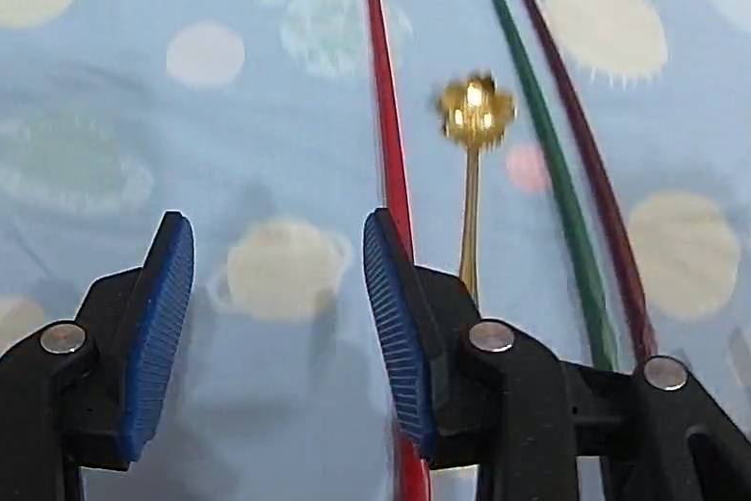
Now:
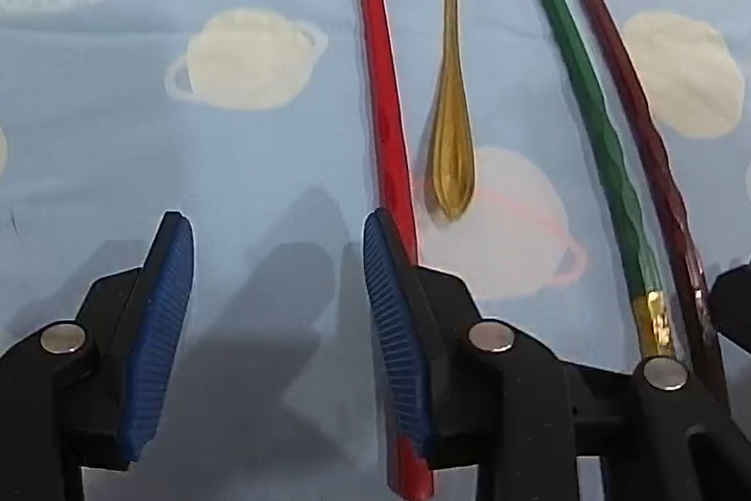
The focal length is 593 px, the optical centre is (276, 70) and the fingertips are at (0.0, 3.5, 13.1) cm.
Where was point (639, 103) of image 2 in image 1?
[635, 290]
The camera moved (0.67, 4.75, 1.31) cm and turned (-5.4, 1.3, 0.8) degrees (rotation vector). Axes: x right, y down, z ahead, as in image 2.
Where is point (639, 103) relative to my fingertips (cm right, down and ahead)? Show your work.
Match in image 1: (635, 290)
Lens distortion: too large to triangulate
Depth by eye ≈ 15.6 cm
Right of the camera ≈ 11.1 cm
Down from the camera ≈ 1.0 cm
From the fingertips = (right, down, depth) - fingertips = (11.1, 1.0, 15.6) - (0.0, 3.5, 13.1) = (11.1, -2.5, 2.5) cm
Between the fingers? no
